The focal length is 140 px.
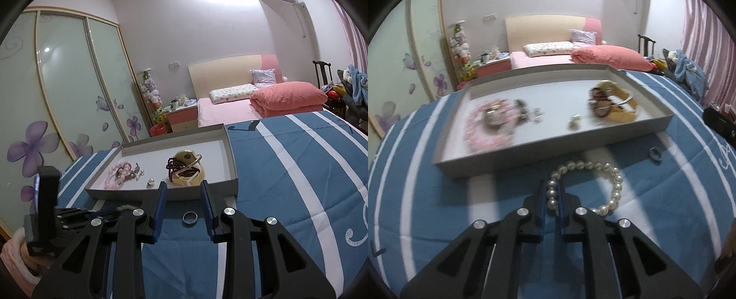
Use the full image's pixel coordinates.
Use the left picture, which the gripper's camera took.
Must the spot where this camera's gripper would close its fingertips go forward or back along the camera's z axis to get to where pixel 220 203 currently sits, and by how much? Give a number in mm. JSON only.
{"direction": "back", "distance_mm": 42}

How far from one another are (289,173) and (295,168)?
0.02 m

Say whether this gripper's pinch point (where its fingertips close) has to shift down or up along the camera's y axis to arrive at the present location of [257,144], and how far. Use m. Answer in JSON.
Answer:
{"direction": "up", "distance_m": 0.048}

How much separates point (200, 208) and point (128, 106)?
1.90 meters

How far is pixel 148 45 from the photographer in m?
1.74

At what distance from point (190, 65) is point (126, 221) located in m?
2.20

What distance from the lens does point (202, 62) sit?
5.990 ft

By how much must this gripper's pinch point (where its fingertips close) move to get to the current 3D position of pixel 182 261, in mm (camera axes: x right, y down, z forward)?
(-3, 96, 0)

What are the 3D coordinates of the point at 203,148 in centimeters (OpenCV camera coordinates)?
(4.6, -0.3, 33.4)

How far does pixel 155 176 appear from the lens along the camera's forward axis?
291 mm

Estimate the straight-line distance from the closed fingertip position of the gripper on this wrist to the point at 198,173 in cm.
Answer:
10.0

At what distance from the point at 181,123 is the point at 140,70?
1.13 meters

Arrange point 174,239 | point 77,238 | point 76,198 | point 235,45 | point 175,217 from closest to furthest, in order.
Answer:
point 77,238 < point 174,239 < point 175,217 < point 76,198 < point 235,45

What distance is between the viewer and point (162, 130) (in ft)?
6.58

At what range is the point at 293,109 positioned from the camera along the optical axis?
839 mm

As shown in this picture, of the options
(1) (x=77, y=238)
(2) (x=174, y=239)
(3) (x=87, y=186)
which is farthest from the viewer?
(3) (x=87, y=186)

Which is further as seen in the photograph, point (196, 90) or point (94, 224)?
point (196, 90)

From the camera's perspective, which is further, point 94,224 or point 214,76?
point 214,76

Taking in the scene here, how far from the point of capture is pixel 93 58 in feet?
3.66

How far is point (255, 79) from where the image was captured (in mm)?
1686

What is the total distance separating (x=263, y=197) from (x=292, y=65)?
8.636 feet

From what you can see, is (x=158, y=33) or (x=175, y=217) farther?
(x=158, y=33)

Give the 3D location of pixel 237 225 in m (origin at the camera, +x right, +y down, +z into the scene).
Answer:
(0.028, 0.040, 0.064)

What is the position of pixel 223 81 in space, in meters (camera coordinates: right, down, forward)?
(0.581, -1.005, 1.869)

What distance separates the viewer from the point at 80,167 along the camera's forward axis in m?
0.48

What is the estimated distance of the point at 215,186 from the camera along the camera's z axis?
0.19 m

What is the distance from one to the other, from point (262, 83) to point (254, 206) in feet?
6.80
